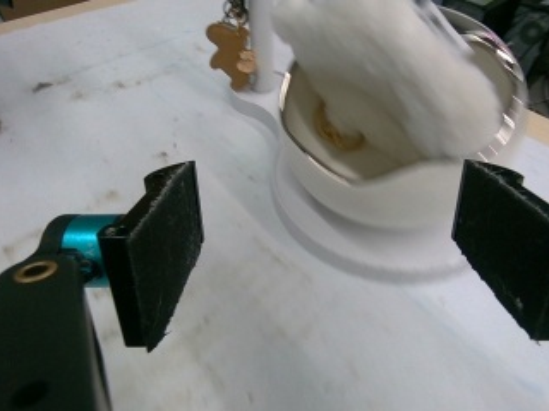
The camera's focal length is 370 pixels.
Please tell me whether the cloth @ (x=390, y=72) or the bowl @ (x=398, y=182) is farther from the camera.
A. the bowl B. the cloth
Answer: A
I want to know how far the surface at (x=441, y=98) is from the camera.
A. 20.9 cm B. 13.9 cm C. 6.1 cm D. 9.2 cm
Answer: B
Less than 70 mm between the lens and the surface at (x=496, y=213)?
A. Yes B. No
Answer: B
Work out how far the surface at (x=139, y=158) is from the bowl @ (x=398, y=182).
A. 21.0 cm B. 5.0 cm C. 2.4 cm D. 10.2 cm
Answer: A
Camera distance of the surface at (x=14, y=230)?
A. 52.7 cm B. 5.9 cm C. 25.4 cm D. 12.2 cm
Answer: C
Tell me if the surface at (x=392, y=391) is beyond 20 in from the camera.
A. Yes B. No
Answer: B
